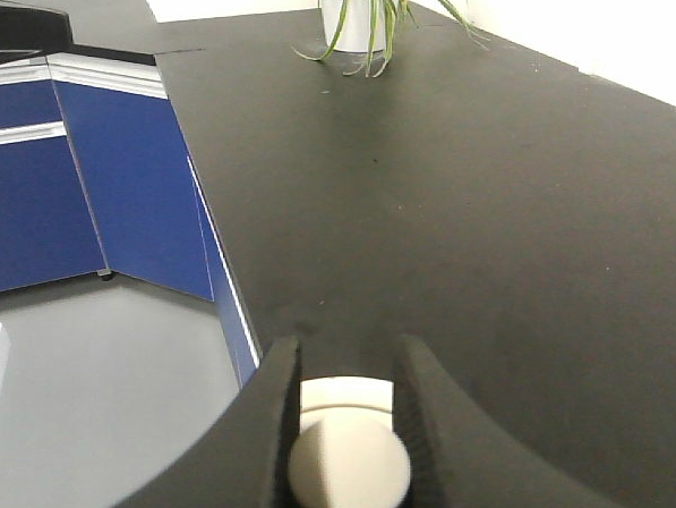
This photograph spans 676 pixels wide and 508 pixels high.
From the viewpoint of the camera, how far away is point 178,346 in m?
1.561

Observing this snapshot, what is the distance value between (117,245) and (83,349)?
30.0 cm

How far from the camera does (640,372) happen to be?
42.3cm

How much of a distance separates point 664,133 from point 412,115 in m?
0.360

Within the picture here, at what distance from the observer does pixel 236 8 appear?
1.489 meters

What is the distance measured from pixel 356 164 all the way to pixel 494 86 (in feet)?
1.348

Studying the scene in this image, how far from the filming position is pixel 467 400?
92mm

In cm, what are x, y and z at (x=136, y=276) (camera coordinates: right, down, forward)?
(-59.1, 6.5, 167.2)

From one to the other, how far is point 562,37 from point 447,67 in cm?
22.8

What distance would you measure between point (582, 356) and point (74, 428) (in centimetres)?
123.7

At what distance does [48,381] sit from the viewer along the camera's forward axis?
145.0 centimetres

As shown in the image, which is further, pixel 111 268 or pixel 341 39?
pixel 111 268

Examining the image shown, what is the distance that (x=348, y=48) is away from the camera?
1148mm

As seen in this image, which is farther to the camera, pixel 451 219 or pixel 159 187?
pixel 159 187

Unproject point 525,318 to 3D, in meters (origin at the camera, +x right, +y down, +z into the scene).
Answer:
(0.158, 0.054, 0.474)

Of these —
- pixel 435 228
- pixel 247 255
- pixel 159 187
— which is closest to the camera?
pixel 247 255

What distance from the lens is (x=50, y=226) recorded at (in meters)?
1.538

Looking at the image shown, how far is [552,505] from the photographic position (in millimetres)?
67

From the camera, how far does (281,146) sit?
767mm

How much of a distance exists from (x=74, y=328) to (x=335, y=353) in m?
1.406

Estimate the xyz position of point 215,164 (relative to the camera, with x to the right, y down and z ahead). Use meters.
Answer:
(-0.155, -0.113, 0.718)

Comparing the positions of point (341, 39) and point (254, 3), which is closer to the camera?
point (341, 39)

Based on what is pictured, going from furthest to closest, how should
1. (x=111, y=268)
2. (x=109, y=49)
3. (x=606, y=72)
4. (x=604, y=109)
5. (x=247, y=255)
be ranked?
1. (x=111, y=268)
2. (x=109, y=49)
3. (x=606, y=72)
4. (x=604, y=109)
5. (x=247, y=255)
